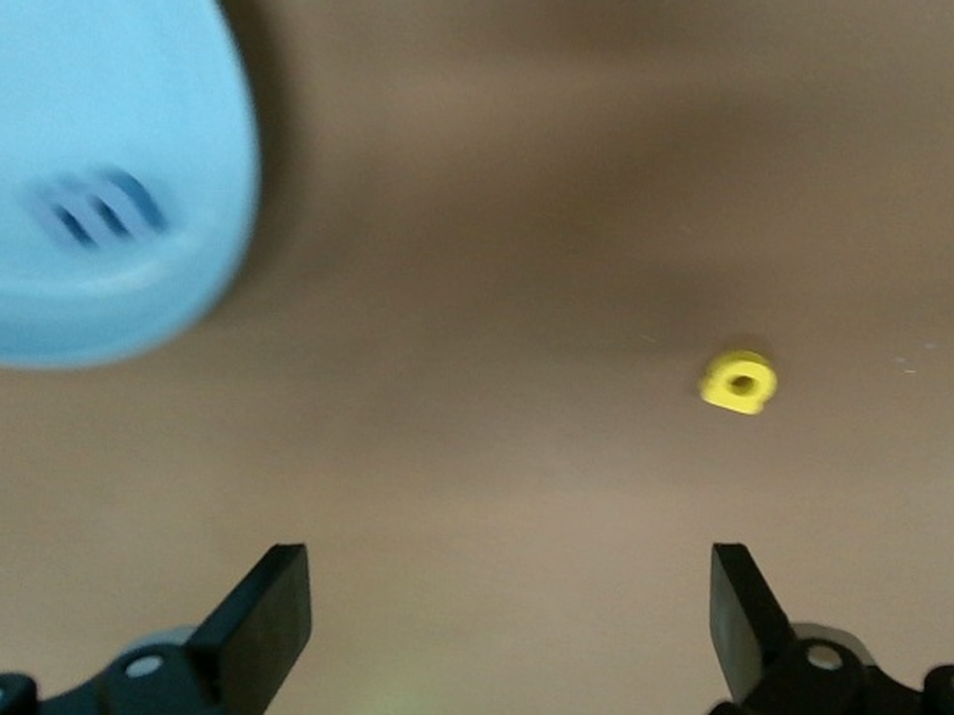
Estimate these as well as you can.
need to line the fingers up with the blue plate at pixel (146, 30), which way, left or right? left
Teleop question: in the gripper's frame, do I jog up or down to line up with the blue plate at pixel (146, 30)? up
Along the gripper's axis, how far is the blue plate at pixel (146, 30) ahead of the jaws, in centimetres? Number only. 4.8
